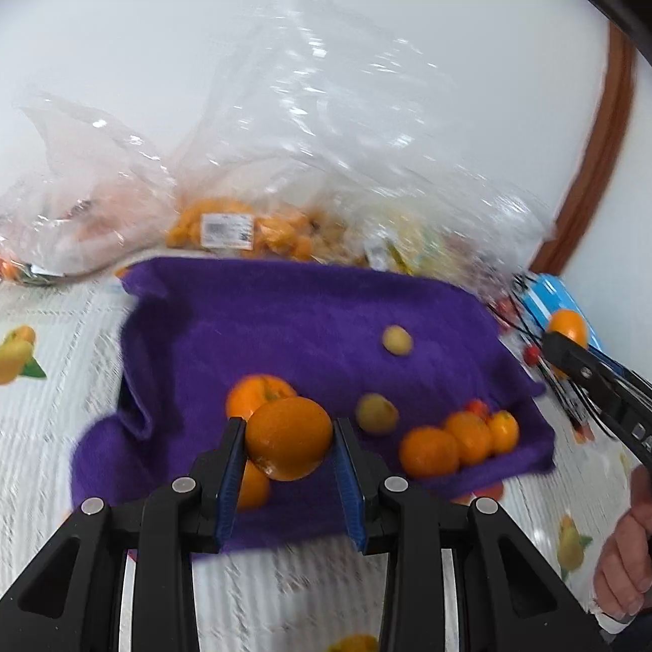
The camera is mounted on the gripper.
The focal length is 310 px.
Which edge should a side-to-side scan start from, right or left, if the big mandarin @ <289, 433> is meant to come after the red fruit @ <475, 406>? right
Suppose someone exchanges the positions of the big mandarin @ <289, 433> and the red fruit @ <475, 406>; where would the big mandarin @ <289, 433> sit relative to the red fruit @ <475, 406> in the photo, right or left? right
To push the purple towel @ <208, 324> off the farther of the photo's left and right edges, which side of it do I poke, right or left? left
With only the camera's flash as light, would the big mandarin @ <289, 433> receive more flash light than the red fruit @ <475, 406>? yes
